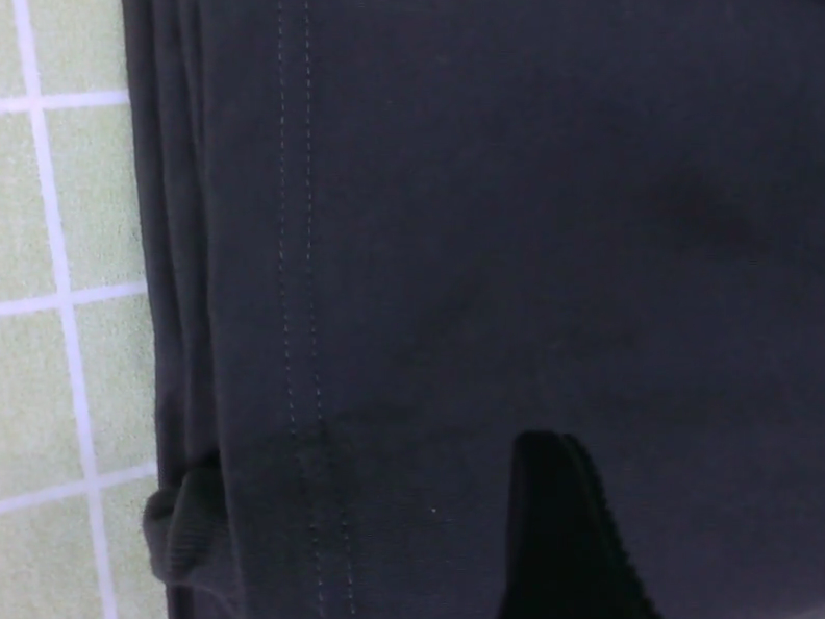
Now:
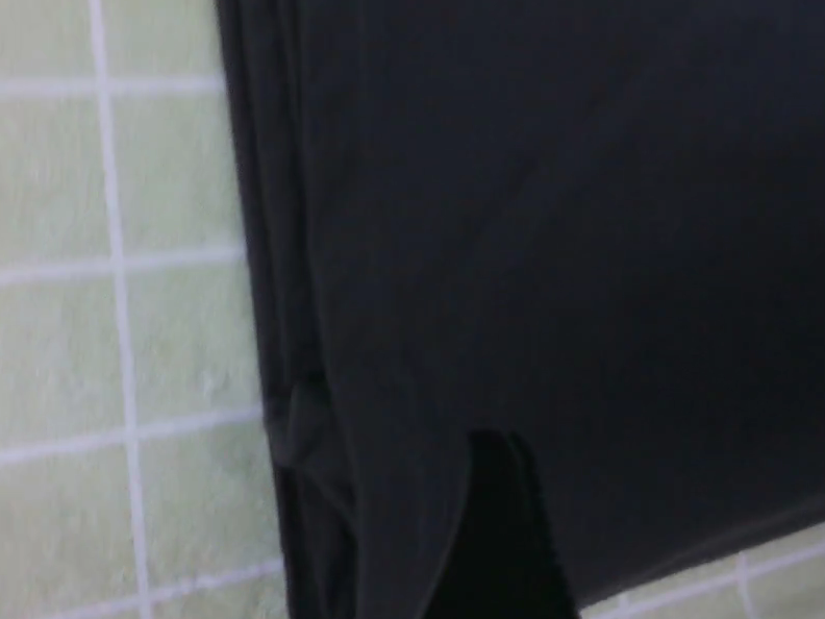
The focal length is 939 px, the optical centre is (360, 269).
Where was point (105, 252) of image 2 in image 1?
out of view
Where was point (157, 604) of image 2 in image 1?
out of view
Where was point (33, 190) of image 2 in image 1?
out of view
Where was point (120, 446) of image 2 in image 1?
out of view
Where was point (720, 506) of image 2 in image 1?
out of view
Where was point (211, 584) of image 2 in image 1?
out of view
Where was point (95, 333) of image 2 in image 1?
out of view
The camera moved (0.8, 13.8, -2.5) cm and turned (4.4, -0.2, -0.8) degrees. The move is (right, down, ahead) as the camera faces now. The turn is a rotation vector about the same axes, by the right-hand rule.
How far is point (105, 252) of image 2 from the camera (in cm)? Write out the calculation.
In image 1: out of view, so can't triangulate
Estimated depth ≈ 22.4 cm
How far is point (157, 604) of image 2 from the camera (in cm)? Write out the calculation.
In image 1: out of view, so can't triangulate
Estimated depth ≈ 23.4 cm
